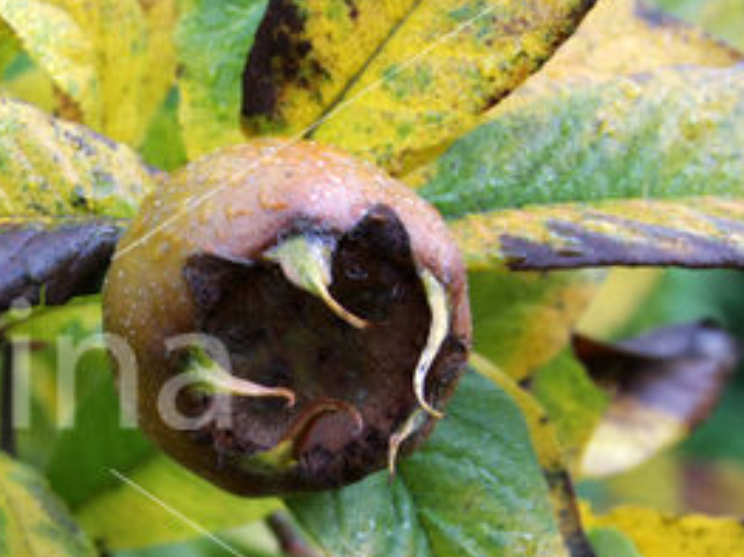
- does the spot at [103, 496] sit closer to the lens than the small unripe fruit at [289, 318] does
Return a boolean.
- false
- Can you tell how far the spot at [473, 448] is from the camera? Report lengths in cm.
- Depth: 29.9 centimetres.
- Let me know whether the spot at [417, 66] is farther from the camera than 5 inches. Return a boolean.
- true
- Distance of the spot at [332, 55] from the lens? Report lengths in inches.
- About 11.8 inches.
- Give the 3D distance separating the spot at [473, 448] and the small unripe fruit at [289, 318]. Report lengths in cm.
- I get 4.2 centimetres.
